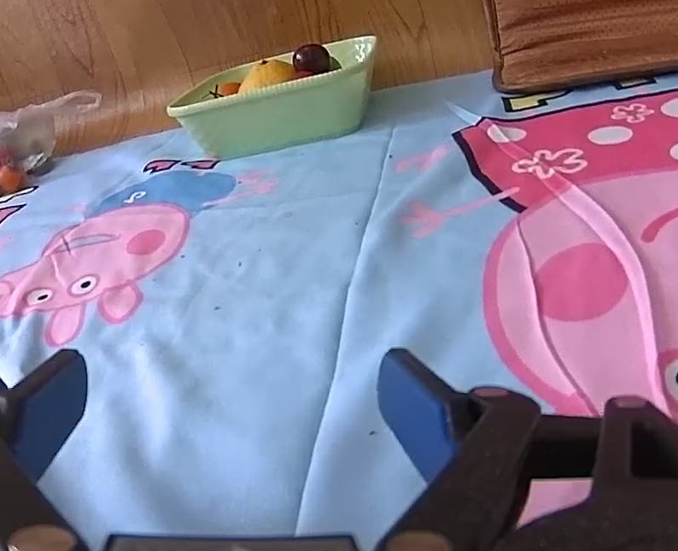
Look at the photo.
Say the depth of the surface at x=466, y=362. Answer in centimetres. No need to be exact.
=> 23 cm.
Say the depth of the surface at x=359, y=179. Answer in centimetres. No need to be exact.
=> 39 cm.
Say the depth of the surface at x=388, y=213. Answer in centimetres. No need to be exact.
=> 33 cm.
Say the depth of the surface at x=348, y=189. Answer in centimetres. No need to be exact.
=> 38 cm.
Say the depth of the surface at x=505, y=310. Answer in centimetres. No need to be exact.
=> 24 cm.
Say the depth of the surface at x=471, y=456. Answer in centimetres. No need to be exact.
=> 8 cm.
